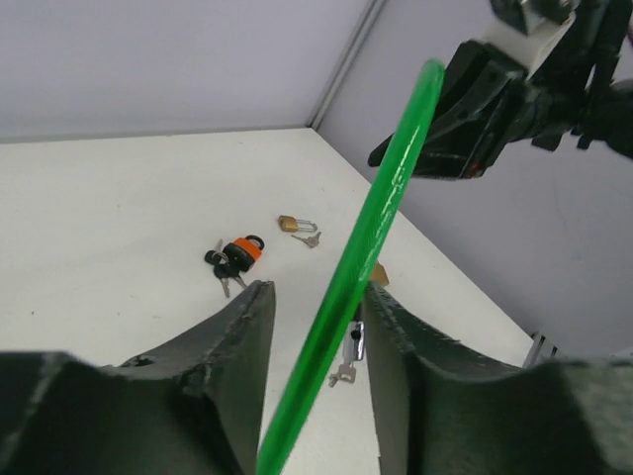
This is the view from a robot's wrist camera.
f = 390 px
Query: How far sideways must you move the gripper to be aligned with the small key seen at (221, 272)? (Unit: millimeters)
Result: left by 133
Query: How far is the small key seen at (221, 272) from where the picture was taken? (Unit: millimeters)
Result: 525
